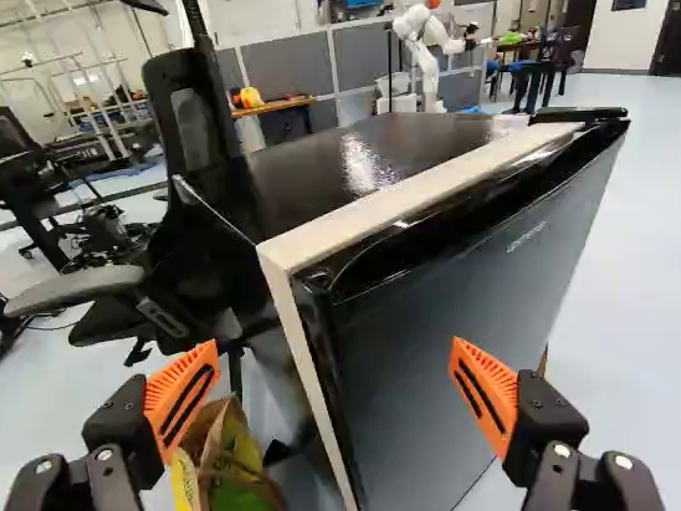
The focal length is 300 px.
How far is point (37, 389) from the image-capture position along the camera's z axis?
1.112 m

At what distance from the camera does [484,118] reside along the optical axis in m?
0.459

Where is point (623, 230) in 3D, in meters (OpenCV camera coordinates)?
(1.469, -0.127, 1.553)

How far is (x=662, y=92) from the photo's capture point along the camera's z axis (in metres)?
4.437

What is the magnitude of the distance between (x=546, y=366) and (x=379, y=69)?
3142 millimetres

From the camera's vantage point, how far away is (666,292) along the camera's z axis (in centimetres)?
114.4

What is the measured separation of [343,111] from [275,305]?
3.333 metres

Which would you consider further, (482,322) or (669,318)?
(669,318)

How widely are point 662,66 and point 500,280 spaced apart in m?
7.812

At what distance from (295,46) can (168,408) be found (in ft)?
10.716

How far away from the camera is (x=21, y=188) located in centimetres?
154.2

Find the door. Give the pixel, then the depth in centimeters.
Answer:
[409,394], 26.8 centimeters

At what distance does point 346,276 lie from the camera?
0.573ft

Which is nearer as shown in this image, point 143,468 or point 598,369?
point 143,468

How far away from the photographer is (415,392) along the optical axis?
274 mm

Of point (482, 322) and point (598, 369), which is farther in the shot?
point (598, 369)

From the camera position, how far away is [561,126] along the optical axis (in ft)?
1.214

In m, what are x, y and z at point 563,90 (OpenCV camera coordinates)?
(3.469, -2.558, 4.847)
